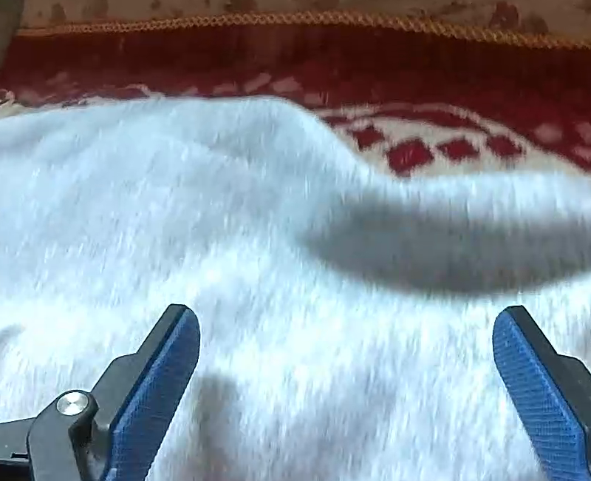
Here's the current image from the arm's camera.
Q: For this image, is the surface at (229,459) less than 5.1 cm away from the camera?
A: no
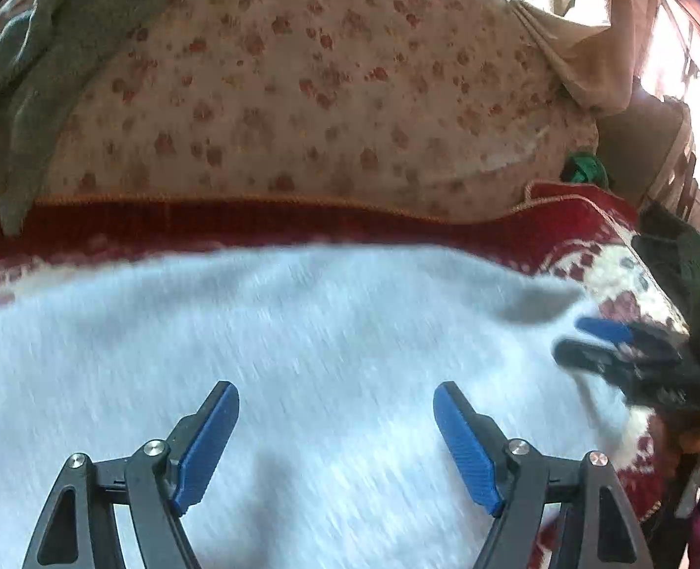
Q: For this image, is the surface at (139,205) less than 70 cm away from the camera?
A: yes
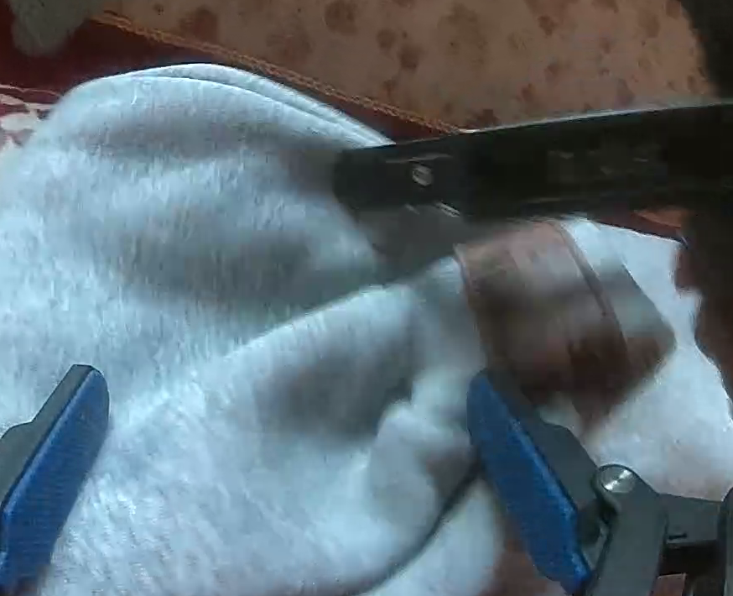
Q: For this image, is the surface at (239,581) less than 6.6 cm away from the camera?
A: no
